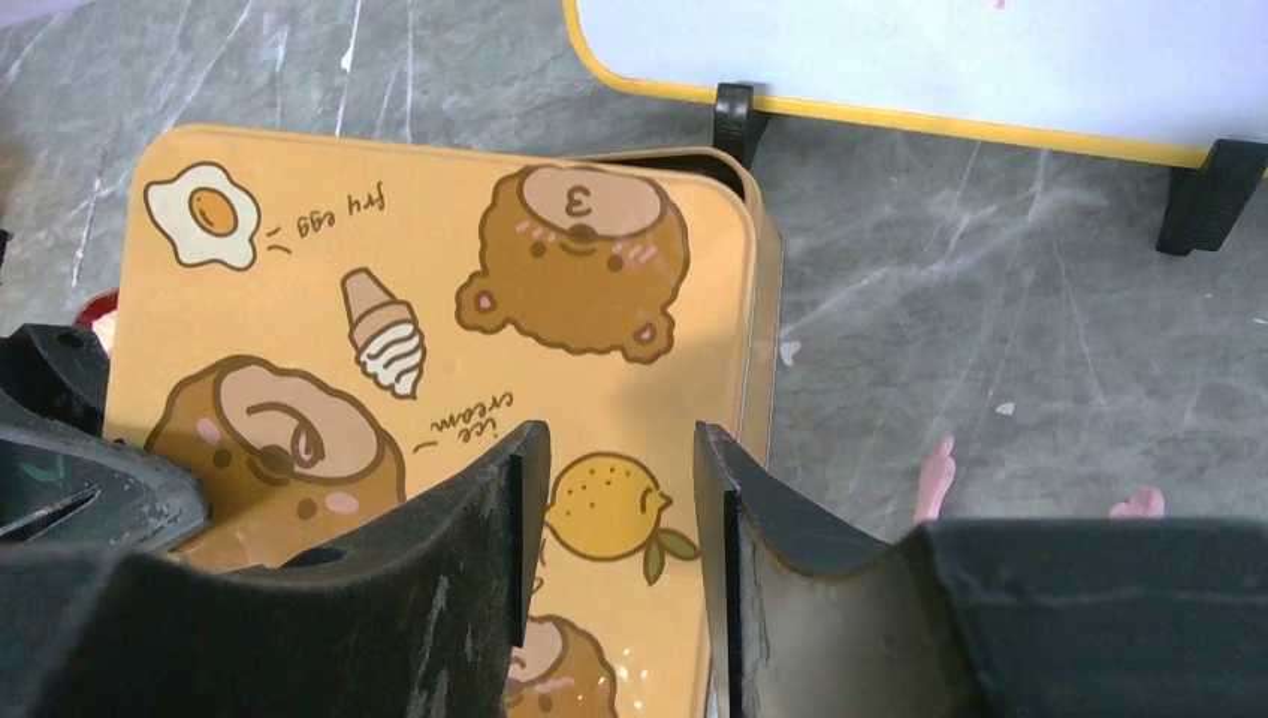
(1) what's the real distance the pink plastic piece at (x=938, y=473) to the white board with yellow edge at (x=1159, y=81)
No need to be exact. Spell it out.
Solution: Five inches
